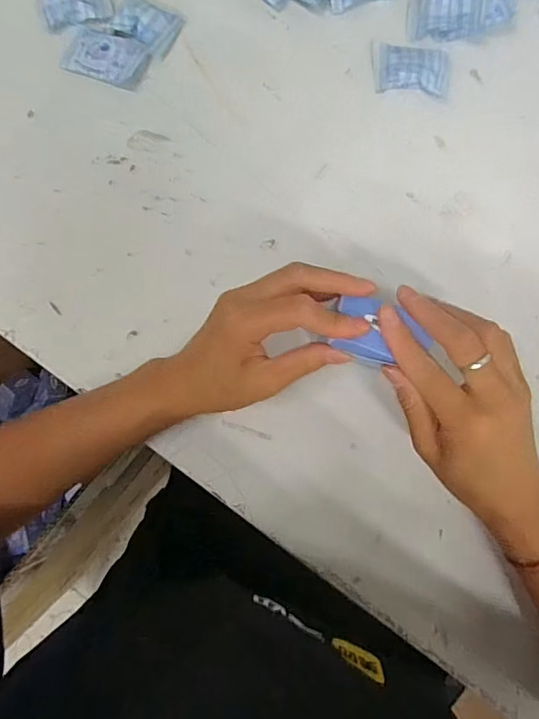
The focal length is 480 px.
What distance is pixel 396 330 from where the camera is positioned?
279mm

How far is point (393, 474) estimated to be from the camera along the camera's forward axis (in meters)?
0.372

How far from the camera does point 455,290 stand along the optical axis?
0.382 metres

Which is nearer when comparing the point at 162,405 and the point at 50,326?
the point at 162,405

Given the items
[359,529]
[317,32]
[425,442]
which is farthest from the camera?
[317,32]

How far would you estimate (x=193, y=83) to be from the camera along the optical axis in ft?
1.315

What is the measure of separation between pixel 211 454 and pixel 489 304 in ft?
0.827

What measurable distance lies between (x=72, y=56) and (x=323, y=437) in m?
0.369

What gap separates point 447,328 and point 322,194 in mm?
176

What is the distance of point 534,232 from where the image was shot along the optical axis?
0.393m

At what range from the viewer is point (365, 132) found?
397mm

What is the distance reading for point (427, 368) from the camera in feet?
0.895

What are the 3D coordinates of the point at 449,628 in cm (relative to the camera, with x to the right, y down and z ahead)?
(13.6, 20.2, 36.2)

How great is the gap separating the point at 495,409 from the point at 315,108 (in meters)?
0.288

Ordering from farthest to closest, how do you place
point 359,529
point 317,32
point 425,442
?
point 317,32 > point 359,529 > point 425,442

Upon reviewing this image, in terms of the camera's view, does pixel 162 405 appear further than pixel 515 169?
No

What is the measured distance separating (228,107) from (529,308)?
0.302m

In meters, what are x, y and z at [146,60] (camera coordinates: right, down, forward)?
(-0.103, -0.249, 0.393)

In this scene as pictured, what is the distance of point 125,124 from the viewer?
1.274 ft

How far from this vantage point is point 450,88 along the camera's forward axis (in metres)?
0.400

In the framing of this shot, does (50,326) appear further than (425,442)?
Yes

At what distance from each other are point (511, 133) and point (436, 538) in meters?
0.343

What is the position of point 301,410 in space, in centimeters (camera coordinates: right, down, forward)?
(2.5, 3.9, 37.3)
